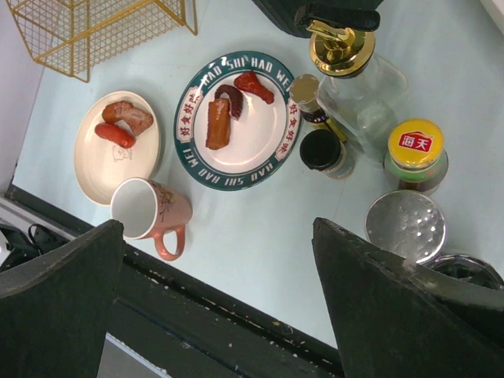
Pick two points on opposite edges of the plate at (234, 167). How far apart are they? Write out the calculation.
Actual size ≈ 19.9 cm
Edge pixels: (225, 55), (246, 187)
Size in pixels = √((246 − 225)² + (187 − 55)²) = 134 px
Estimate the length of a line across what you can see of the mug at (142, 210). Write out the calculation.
Actual size ≈ 11.8 cm
Edge pixels: (113, 194), (185, 234)
Size in pixels = √((185 − 113)² + (234 − 194)²) = 82 px
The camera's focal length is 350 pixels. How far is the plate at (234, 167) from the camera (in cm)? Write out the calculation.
Distance from the camera = focal length × actual size ÷ size in pixels = 350 × 19.9 ÷ 134 = 52.0 cm
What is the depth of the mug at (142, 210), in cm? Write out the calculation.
Distance from the camera = focal length × actual size ÷ size in pixels = 350 × 11.8 ÷ 82 = 50.4 cm
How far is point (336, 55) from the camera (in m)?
0.192
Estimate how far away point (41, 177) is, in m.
0.732
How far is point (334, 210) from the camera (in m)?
0.435
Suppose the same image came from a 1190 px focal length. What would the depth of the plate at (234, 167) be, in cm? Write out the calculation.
Distance from the camera = focal length × actual size ÷ size in pixels = 1190 × 19.9 ÷ 134 = 176.7 cm
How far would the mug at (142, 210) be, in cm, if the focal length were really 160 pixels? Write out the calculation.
Distance from the camera = focal length × actual size ÷ size in pixels = 160 × 11.8 ÷ 82 = 23.0 cm
